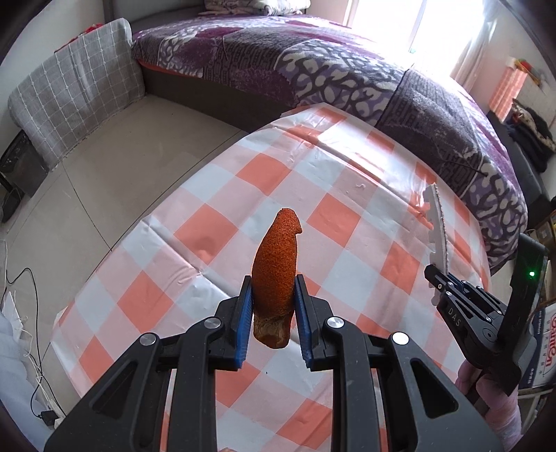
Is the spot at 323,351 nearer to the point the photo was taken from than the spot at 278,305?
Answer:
Yep.
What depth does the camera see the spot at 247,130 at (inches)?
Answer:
27
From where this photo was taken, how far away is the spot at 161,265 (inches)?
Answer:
8
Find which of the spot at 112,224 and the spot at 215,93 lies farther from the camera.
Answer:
spot at 215,93
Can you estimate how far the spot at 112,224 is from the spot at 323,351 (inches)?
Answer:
26
